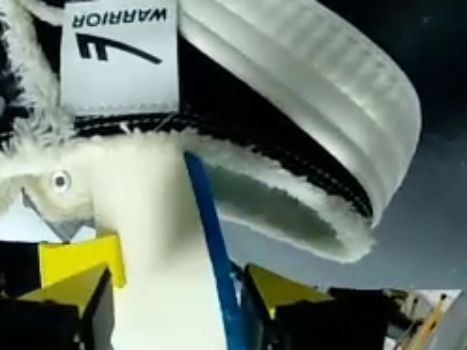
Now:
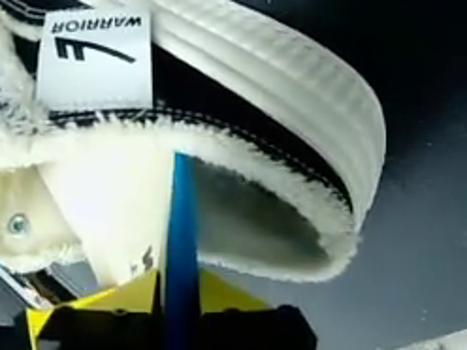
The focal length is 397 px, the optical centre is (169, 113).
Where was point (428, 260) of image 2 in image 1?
[459, 223]
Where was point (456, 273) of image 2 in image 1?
out of view
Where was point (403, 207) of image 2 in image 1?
[439, 175]
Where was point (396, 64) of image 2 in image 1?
[443, 47]
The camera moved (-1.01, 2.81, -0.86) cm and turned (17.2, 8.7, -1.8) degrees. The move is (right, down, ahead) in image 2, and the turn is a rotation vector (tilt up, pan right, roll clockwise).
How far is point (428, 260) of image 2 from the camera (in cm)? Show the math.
Match in image 1: (459, 223)
Lens distortion: too large to triangulate
Depth: about 14.4 cm
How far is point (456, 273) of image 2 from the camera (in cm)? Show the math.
Match in image 1: out of view, so can't triangulate
Depth: about 13.7 cm
